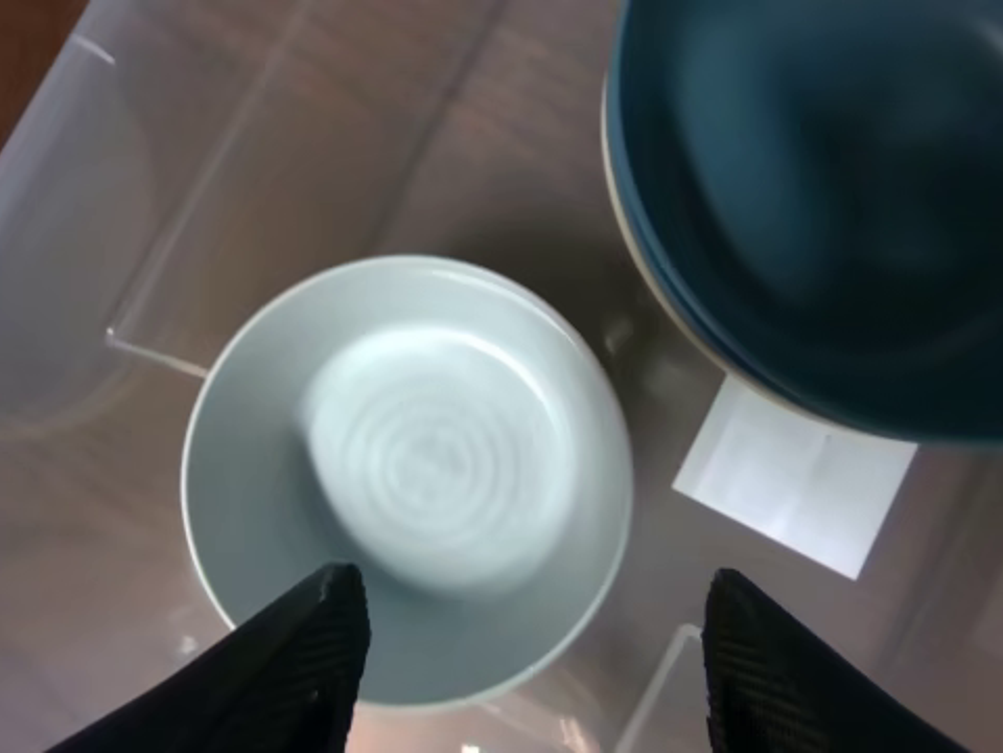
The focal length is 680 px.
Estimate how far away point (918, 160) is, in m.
0.222
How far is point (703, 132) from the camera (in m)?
0.219
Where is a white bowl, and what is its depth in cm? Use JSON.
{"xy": [410, 446], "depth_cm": 22.7}
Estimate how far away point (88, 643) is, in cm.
25.2
